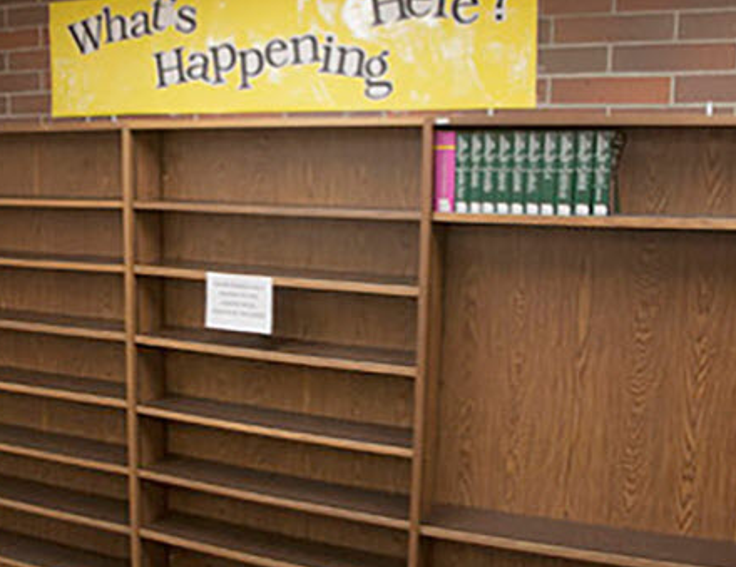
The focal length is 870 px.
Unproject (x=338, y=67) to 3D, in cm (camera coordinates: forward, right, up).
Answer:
(319, -11, 78)

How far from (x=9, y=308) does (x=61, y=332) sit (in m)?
0.56

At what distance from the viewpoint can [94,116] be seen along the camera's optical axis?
11.9ft

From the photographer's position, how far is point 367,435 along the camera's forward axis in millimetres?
3120

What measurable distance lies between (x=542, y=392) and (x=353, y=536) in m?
0.95

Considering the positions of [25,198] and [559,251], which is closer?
[559,251]

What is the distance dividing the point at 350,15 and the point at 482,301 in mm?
1123

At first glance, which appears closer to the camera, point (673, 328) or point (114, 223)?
point (673, 328)

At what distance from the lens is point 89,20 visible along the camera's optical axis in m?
3.58

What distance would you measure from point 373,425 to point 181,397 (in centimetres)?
84

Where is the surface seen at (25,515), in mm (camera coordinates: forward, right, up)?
(3995, -1596, -1085)

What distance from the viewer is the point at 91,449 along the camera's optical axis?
3.67 metres

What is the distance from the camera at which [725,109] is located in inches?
109

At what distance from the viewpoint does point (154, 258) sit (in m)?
3.44

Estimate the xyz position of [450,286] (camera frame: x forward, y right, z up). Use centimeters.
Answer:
(309, 29, -1)

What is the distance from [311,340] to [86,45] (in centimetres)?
156

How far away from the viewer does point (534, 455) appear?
10.1 ft

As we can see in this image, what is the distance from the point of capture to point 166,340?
3.31 metres

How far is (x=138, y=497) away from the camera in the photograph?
3.44 meters

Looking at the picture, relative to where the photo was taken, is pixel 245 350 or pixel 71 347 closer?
pixel 245 350

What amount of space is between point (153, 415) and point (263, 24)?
5.13 feet
